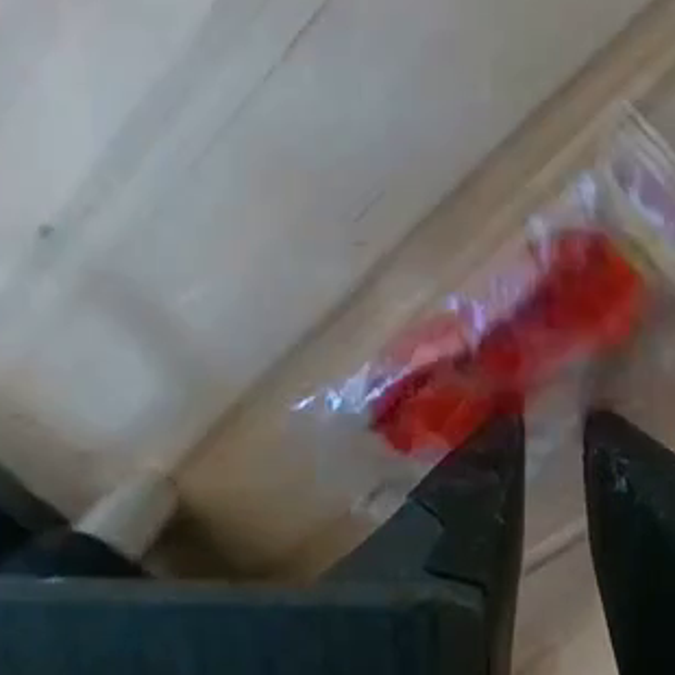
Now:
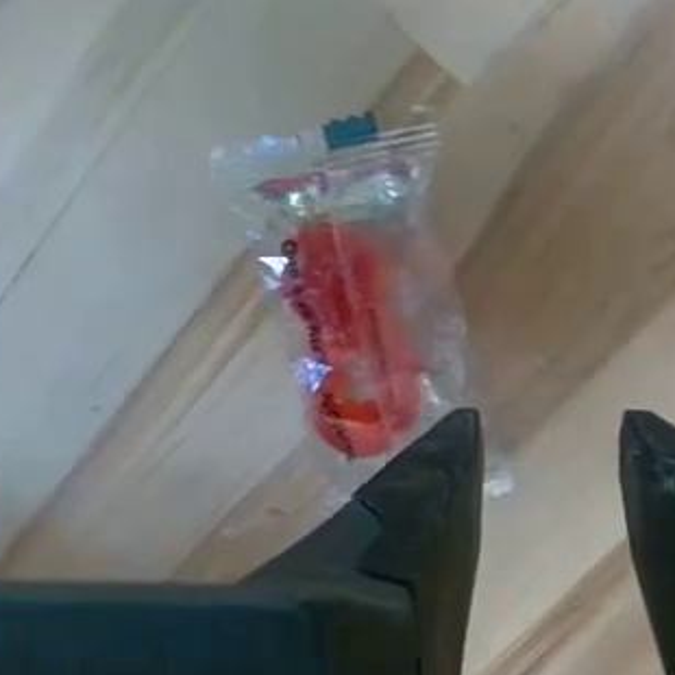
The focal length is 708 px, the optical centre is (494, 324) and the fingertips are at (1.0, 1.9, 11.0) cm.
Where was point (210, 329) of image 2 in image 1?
[521, 161]
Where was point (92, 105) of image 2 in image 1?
out of view
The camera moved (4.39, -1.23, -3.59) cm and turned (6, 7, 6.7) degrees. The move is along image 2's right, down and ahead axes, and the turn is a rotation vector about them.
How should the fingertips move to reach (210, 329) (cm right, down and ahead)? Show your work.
Match in image 1: (521, 161)
Lens distortion: small
Without the rotation = (521, 161) rotated by (-6, -7, -6.7) degrees = (420, 240)
Disparity in x = 420 - 210 = 210 px
Pixels from centre = 420 - 494 = -74 px
Depth = (focal length * move right - pixels from centre * move ahead) / disparity = (708 * 4.39 - (-74) * (-3.59)) / 210 = (3108.12 - 265.66) / 210 = 2842.46 / 210 = 13.5 cm
Right of the camera = (x - centre x) * depth / focal length = (210 - 494) * 13.5 / 708 = -5.4 cm
Down from the camera = (y - centre y) * depth / focal length = (329 - 324) * 13.5 / 708 = 0.1 cm
Offset = (right, down, depth) - fingertips = (-5.4, 0.1, 13.5) - (1.0, 1.9, 11.0) = (-6.4, -1.8, 2.5) cm
Is that point where the fingertips would close? no
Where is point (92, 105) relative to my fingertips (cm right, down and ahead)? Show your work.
Match in image 1: out of view, so can't triangulate
Depth ≈ 12.1 cm
Right of the camera = (x - centre x) * depth / focal length = (92 - 494) * 12.1 / 708 = -6.9 cm
Down from the camera = (y - centre y) * depth / focal length = (105 - 324) * 12.1 / 708 = -3.7 cm
Offset = (right, down, depth) - fingertips = (-6.9, -3.7, 12.1) - (1.0, 1.9, 11.0) = (-7.9, -5.6, 1.1) cm
Is that point where the fingertips would close? no
